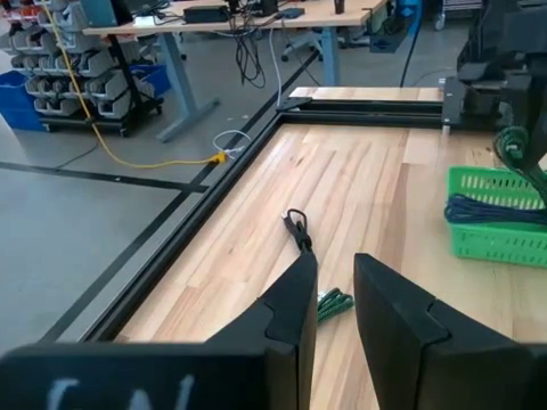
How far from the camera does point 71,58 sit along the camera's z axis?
2695mm

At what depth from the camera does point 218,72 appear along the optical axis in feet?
12.588

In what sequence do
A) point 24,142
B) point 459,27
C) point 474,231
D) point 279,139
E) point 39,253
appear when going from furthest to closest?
point 459,27 > point 24,142 > point 39,253 > point 279,139 > point 474,231

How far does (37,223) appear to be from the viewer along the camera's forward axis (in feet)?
7.274

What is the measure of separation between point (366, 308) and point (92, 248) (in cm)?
208.4

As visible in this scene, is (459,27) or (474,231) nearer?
(474,231)

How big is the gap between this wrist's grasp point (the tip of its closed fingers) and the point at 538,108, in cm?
33.0

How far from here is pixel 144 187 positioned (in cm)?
233.2

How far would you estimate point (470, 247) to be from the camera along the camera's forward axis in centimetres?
38.3

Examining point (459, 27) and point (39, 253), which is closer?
point (39, 253)

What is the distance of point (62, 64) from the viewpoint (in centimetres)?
276.5

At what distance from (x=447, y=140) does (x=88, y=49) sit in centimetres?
273.1

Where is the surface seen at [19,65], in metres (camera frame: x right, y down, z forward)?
(-1.925, -1.064, 2.969)

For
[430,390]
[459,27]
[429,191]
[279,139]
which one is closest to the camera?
[430,390]

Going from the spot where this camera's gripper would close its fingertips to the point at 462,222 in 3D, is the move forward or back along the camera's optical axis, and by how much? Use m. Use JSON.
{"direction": "forward", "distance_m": 0.256}

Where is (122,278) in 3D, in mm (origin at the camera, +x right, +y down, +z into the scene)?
(-678, 333, 1721)

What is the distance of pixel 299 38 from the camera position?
364.0 centimetres

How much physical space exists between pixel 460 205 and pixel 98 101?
299.3cm

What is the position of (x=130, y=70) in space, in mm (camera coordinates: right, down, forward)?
(-1128, -1072, 3028)

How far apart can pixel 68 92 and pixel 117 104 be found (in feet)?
1.320

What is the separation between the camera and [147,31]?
217.7 cm

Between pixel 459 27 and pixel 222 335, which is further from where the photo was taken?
pixel 459 27

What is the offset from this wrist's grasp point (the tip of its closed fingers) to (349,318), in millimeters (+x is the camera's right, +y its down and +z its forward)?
(58, 95, 260)

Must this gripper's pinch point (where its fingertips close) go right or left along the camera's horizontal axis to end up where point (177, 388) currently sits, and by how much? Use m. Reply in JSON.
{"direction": "left", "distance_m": 0.028}

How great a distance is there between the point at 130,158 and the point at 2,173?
96.1cm

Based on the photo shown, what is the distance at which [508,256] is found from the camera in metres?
0.374

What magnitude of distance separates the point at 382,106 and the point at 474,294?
1.445 ft
